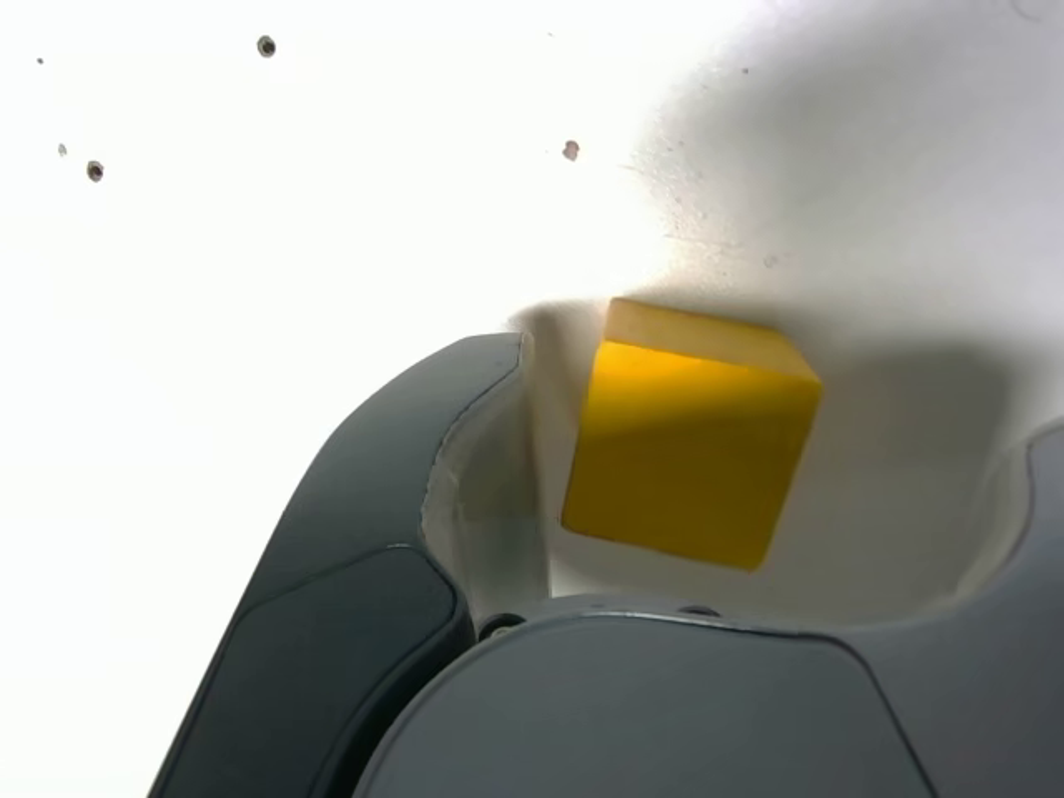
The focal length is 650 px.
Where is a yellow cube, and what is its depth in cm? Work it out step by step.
Pixel: (700, 406)
Edge pixels: (582, 410), (798, 457)
Size in pixels = √((798 - 582)² + (457 - 410)²) = 221 px
Actual size ≈ 3.8 cm
Distance from the camera = focal length · actual size / size in pixels = 650 · 3.8 / 221 = 11.2 cm
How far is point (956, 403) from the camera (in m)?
0.144
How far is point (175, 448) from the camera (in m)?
0.187
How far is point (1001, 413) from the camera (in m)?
0.143
